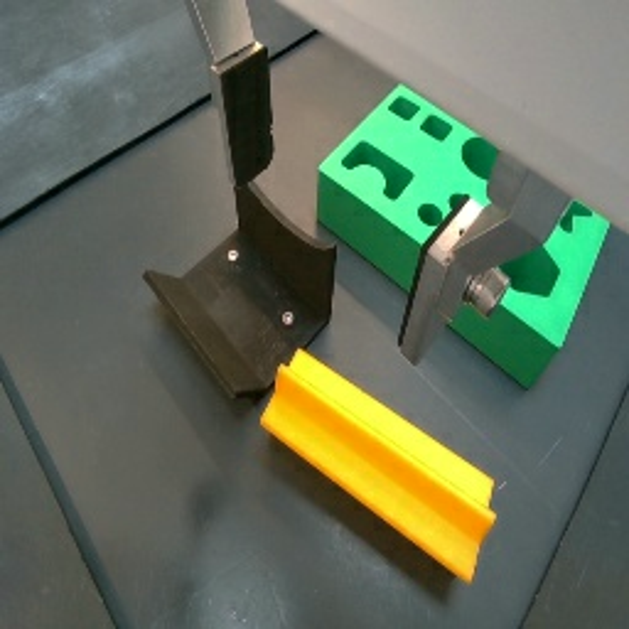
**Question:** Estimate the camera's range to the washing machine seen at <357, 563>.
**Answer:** No washing machine visible

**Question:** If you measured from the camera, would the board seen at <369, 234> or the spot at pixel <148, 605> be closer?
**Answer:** The spot at pixel <148, 605>

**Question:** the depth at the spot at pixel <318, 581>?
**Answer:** Around 253 mm

